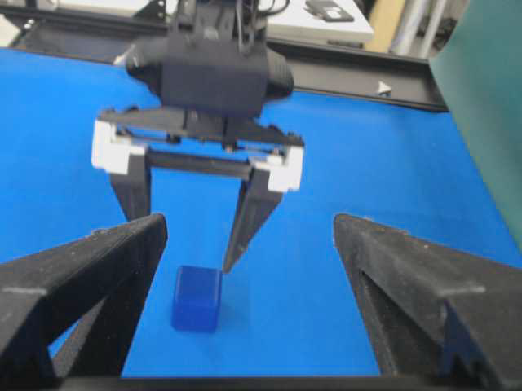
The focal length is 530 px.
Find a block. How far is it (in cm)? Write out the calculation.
Position in the image: (196, 299)
Edge pixels: (193, 331), (201, 267)
Size in the image = sqrt((201 - 193)^2 + (331 - 267)^2) = 64 px
Actual size ≈ 5.4 cm
Distance from the camera = focal length * actual size / size in the image = 530 * 5.4 / 64 = 44.7 cm
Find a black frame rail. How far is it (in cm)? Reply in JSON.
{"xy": [351, 77], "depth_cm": 87.6}
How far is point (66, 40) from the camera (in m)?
0.819
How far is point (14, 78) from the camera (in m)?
0.706
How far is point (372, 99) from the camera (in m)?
0.824
